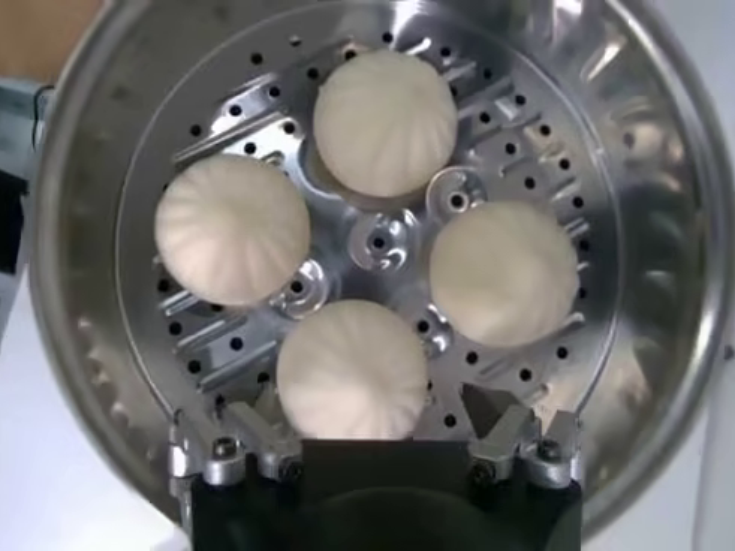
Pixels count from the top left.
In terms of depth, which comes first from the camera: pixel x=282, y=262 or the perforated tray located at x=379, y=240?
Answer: pixel x=282, y=262
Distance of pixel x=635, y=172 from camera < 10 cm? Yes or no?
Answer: no
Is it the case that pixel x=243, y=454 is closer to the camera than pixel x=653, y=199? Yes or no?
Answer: yes
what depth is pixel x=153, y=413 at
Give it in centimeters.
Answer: about 23.7 cm
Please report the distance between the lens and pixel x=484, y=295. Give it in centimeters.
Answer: about 24.0 cm
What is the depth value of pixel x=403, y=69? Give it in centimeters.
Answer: about 24.4 cm
